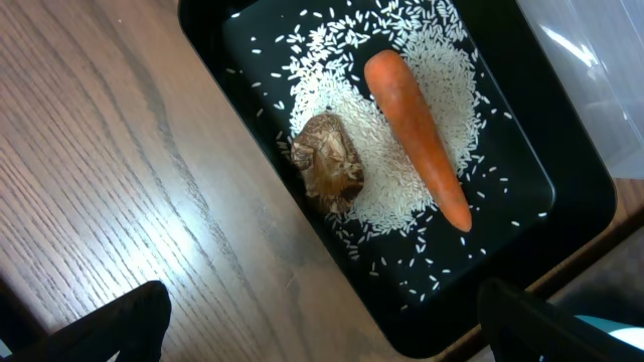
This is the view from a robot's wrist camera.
**Question:** Tell me the distance between the camera and the black tray near (559, 185). A rough figure will do.
**Answer:** ~25 cm

**Question:** Tell me the actual length of the carrot near (389, 78). A rough figure will do.
**Answer:** ~14 cm

**Question:** Determine whether the carrot near (389, 78) is narrower than 1 cm. (Y/N)
**Answer:** N

**Question:** Tell me the distance between the black tray near (559, 185) and the carrot near (389, 78). A rough figure will do.
**Answer:** ~16 cm

